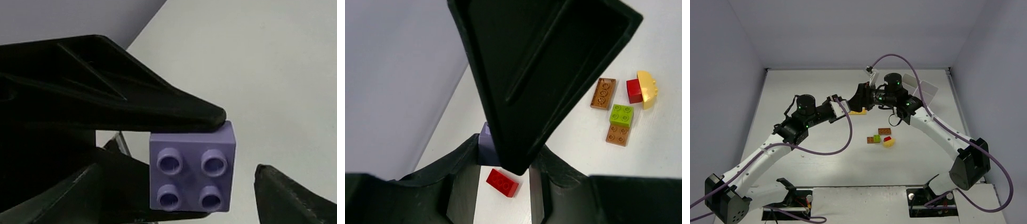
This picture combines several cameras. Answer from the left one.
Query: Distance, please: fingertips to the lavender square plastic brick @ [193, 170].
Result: 11 millimetres
